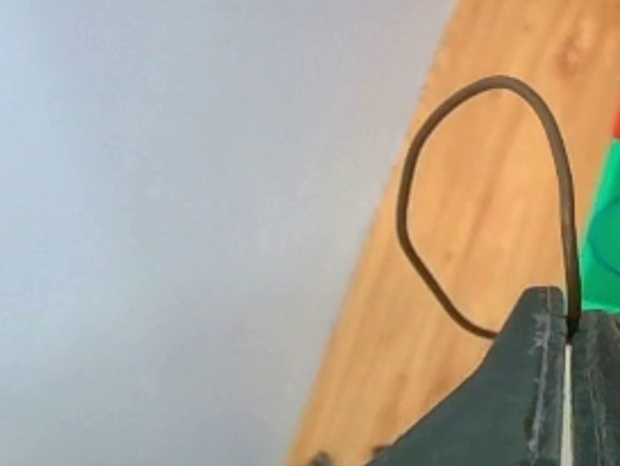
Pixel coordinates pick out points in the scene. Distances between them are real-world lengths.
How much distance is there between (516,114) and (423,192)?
0.11m

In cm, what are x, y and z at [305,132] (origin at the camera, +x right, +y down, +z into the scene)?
(-0.1, -8.1, 82.3)

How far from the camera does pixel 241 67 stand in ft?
2.55

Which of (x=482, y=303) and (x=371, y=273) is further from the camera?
(x=371, y=273)

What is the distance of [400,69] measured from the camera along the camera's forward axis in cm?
87.1

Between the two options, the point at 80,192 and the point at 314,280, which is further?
the point at 314,280

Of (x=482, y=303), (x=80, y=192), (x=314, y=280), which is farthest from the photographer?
(x=314, y=280)

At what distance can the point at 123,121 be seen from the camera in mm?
729

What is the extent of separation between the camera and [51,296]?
723mm

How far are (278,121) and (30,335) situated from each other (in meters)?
0.23

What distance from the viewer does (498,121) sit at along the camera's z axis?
2.674 ft

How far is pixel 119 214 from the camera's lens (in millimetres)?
741

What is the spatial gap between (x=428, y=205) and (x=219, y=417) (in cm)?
23.8

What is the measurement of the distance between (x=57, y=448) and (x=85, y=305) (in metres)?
0.10

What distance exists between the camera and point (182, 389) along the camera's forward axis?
31.51 inches

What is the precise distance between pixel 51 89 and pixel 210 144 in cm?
12.3

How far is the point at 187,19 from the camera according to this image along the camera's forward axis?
741mm

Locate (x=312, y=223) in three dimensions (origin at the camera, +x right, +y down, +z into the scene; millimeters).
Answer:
(5, -8, 845)

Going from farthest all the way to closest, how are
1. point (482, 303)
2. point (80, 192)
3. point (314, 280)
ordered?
point (314, 280) > point (482, 303) > point (80, 192)

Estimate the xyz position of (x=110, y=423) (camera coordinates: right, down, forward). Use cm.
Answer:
(-13.6, 13.6, 76.9)

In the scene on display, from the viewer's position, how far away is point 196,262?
0.79 m

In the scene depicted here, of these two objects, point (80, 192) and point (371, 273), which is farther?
point (371, 273)

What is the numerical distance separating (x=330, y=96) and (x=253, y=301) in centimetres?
17.7
